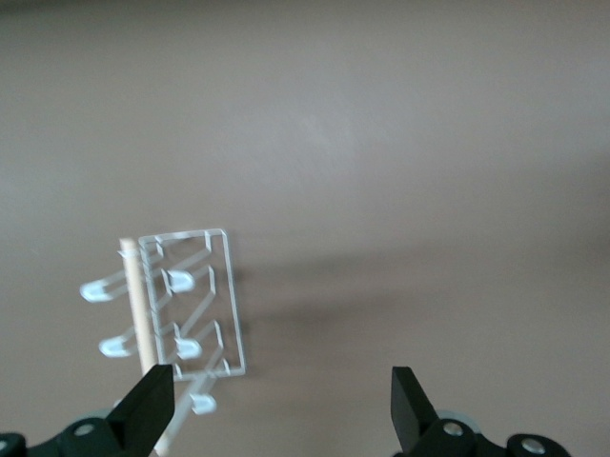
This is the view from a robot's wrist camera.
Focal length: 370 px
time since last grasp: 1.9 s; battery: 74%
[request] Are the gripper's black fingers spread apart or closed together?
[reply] The gripper's fingers are spread apart.
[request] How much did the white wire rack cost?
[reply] The photo can't tell me what the rack cost.
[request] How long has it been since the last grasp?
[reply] It has been 1.9 s since the last grasp.
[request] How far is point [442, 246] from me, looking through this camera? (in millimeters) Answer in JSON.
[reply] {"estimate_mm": 546}
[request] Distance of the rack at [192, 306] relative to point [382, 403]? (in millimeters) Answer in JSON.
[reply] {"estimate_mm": 336}
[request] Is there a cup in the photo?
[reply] No, there isn't.
